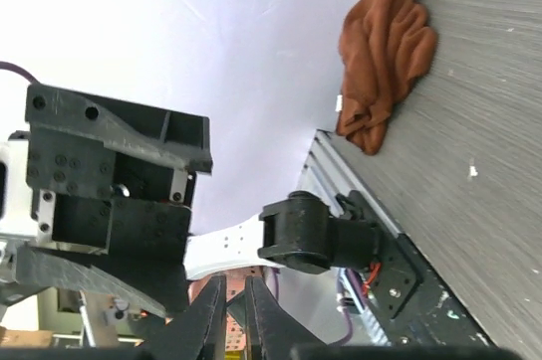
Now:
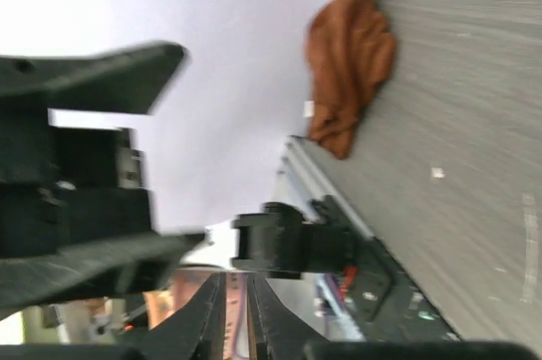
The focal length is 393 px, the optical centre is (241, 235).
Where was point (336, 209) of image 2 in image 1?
[362, 204]
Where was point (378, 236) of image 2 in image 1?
[406, 233]
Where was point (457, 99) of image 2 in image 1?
[499, 96]
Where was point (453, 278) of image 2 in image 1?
[485, 279]
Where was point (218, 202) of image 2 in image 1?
[242, 194]
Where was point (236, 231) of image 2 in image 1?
[264, 223]
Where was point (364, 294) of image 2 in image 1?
[389, 291]
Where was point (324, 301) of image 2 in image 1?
[345, 297]
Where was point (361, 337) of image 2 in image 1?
[380, 334]
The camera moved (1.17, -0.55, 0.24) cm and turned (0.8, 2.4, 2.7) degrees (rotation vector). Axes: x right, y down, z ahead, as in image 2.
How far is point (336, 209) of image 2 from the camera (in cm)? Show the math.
Match in image 1: (362, 204)
Lens distortion: small
Corrected for the turn = (362, 204) rotated by (-0.8, -2.4, -2.7) degrees = (343, 205)
Disparity in x = 343 - 336 = 7 px, too small to triangulate
Estimated depth ≈ 54.5 cm
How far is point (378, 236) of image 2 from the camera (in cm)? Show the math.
Match in image 1: (406, 233)
Lens distortion: small
Corrected for the turn = (406, 233) rotated by (-0.8, -2.4, -2.7) degrees = (387, 231)
Disparity in x = 387 - 378 = 9 px, too small to triangulate
Estimated depth ≈ 45.8 cm
